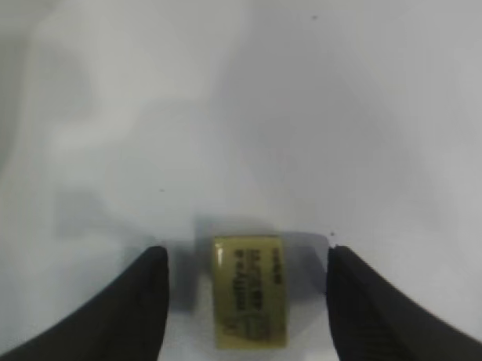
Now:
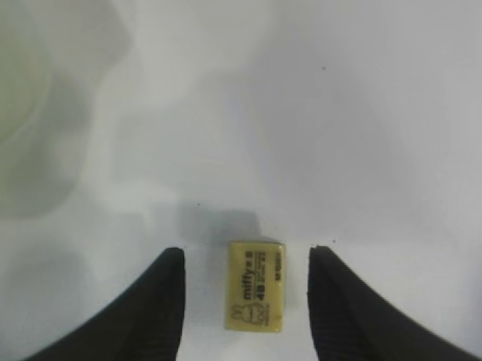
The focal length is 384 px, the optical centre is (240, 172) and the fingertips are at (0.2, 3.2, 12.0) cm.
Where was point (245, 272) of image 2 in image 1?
[236, 276]
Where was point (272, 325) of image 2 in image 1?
[275, 339]
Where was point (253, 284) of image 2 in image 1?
[247, 290]
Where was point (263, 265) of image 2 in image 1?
[258, 265]
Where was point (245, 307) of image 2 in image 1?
[240, 319]
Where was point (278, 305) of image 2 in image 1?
[281, 314]
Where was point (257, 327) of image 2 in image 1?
[257, 344]
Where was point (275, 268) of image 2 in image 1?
[273, 268]
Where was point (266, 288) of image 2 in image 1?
[264, 294]
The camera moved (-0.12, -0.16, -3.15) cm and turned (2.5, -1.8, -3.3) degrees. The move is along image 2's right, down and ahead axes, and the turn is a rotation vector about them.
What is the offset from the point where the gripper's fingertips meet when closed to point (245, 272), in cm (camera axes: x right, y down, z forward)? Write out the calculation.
Same point in image 1: (236, 276)
Lens distortion: small
Corrected for the turn = (236, 276) rotated by (-2.5, 1.8, 3.3) degrees = (242, 294)
Disparity in y = 294 - 272 = 22 px
Pixels from centre = 294 - 172 = 122 px
Depth = (focal length × move down - pixels from centre × move ahead) / disparity = (384 × (-0.16) - 122 × (-3.15)) / 22 = (-61.44 - (-384.3)) / 22 = 322.86 / 22 = 14.7 cm
Right of the camera = (x - centre x) × depth / focal length = (245 - 240) × 14.7 / 384 = 0.2 cm
Down from the camera = (y - centre y) × depth / focal length = (272 - 172) × 14.7 / 384 = 3.8 cm
From the fingertips = (right, down, depth) - fingertips = (0.2, 3.8, 14.7) - (0.2, 3.2, 12.0) = (0.0, 0.6, 2.7) cm
Between the fingers? no
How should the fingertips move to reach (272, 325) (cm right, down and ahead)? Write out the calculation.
Same point in image 1: (275, 339)
Lens distortion: small
Corrected for the turn = (275, 339) rotated by (-2.5, 1.8, 3.3) degrees = (278, 362)
Disparity in y = 362 - 325 = 37 px
Pixels from centre = 362 - 172 = 190 px
Depth = (focal length × move down - pixels from centre × move ahead) / disparity = (384 × (-0.16) - 190 × (-3.15)) / 37 = (-61.44 - (-598.5)) / 37 = 537.06 / 37 = 14.5 cm
Right of the camera = (x - centre x) × depth / focal length = (272 - 240) × 14.5 / 384 = 1.2 cm
Down from the camera = (y - centre y) × depth / focal length = (325 - 172) × 14.5 / 384 = 5.8 cm
From the fingertips = (right, down, depth) - fingertips = (1.2, 5.8, 14.5) - (0.2, 3.2, 12.0) = (1.0, 2.6, 2.5) cm
Between the fingers? no
